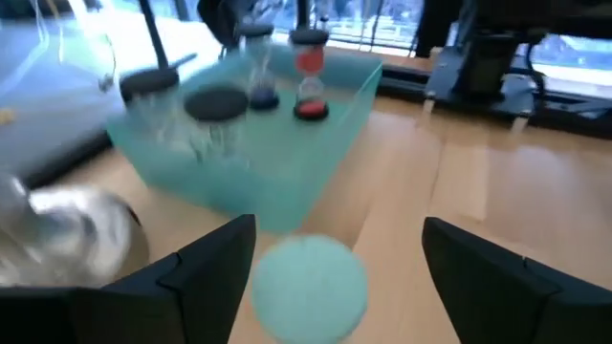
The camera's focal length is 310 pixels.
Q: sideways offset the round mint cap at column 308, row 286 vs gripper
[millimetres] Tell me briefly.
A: Roughly 10 millimetres to the left.
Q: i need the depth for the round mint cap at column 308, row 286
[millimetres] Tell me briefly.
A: Looks like 115 millimetres.
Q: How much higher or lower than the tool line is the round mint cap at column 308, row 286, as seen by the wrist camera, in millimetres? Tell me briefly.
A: 22 millimetres down in the tool frame.
